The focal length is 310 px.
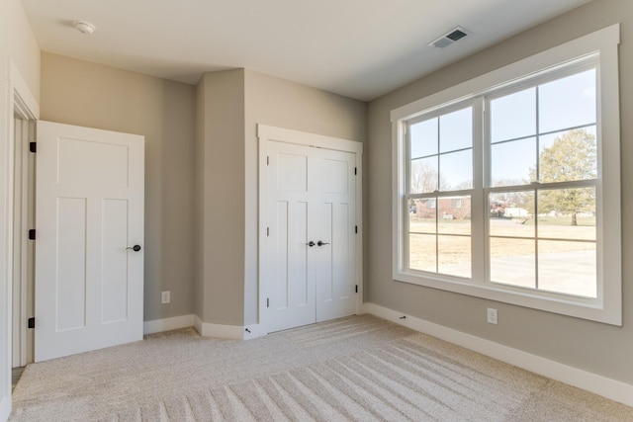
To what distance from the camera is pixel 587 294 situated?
87.3 inches

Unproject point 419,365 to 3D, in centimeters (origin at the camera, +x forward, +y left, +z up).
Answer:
(251, -83, -123)

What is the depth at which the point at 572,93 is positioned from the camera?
231 cm

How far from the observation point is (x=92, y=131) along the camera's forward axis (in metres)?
2.82

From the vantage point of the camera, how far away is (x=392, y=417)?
1.85m

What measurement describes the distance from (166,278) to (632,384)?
382 centimetres

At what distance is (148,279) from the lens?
3.21 metres

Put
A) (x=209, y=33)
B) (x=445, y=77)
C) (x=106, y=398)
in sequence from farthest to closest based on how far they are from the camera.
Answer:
(x=445, y=77) > (x=209, y=33) > (x=106, y=398)

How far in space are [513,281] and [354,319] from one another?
173cm

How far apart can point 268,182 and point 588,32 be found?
2769 mm

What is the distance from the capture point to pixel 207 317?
313 cm

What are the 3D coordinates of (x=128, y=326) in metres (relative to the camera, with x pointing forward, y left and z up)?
(2.95, 1.77, -1.09)

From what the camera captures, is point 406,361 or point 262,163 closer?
point 406,361

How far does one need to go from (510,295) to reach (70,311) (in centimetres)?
371

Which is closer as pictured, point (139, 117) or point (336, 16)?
point (336, 16)

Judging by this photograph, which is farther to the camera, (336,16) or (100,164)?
(100,164)

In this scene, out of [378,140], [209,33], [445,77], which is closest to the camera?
[209,33]

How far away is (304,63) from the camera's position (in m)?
3.04

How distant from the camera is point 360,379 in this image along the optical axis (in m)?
2.29

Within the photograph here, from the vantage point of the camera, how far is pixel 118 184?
293cm

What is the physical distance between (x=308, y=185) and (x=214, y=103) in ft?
4.22

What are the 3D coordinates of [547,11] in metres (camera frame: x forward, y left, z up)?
(2.24, -1.65, 1.43)

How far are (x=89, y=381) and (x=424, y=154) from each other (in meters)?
3.55
